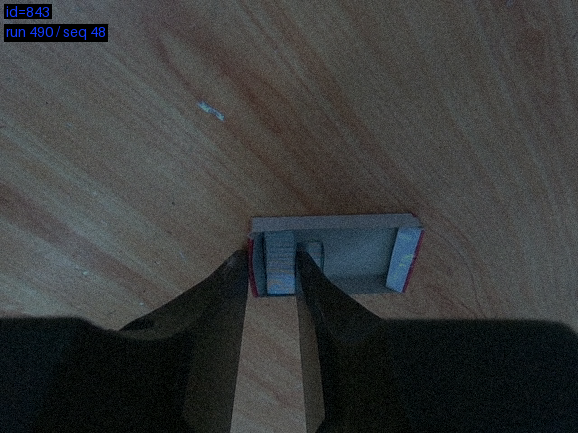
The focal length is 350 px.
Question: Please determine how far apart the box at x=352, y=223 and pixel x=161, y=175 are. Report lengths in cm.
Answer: 7.5 cm

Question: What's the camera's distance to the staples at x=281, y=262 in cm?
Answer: 14.5 cm

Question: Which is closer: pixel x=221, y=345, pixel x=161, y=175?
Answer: pixel x=221, y=345

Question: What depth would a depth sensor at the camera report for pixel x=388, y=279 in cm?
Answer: 15.4 cm

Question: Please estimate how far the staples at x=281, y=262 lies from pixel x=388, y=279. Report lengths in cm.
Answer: 4.9 cm

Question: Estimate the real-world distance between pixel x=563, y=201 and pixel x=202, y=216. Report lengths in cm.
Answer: 14.5 cm

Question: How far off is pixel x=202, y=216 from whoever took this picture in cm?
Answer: 13.9 cm

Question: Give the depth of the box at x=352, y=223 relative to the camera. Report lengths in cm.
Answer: 13.8 cm

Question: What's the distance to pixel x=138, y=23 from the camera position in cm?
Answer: 9.8 cm

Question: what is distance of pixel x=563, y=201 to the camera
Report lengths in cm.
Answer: 14.1 cm

